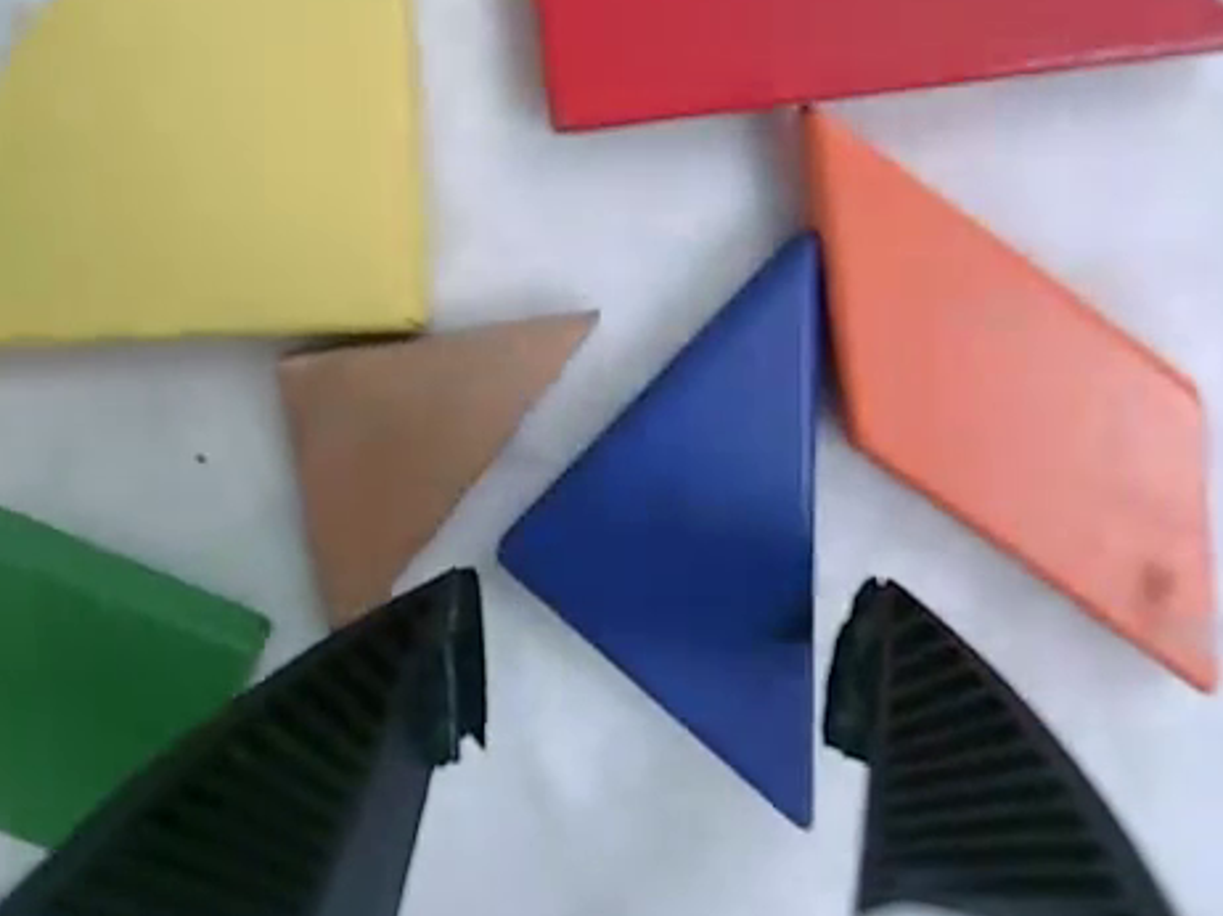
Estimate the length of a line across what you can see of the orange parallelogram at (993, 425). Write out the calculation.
Physical span ~ 2.5 cm
Edge pixels: (938, 504), (1084, 299)
Apparent span = sqrt((1084 - 938)**2 + (504 - 299)**2) = 252 px
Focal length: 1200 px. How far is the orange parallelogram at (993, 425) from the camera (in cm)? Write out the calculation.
Distance from the camera = focal length * physical span / apparent span = 1200 * 2.5 / 252 = 11.9 cm
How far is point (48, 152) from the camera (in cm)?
12.7
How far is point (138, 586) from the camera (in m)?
0.14
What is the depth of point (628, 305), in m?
0.13
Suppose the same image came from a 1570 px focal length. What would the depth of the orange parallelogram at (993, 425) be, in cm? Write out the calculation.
Distance from the camera = focal length * physical span / apparent span = 1570 * 2.5 / 252 = 15.6 cm
